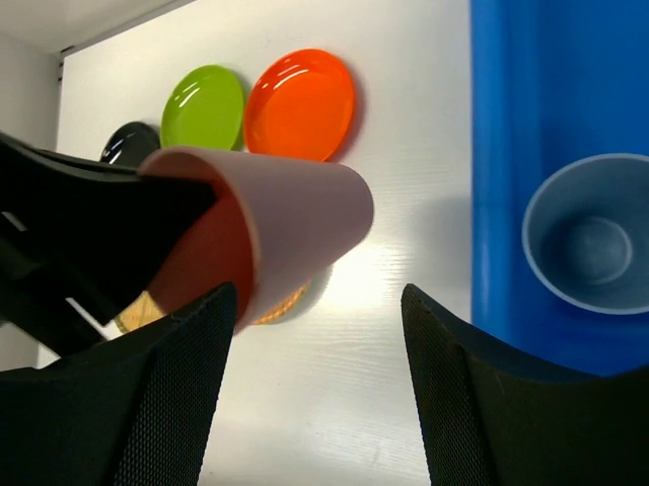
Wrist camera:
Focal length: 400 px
When the blue cup located at (591, 246) and the pink cup located at (274, 228) are compared by distance to the camera, the closer is the pink cup.
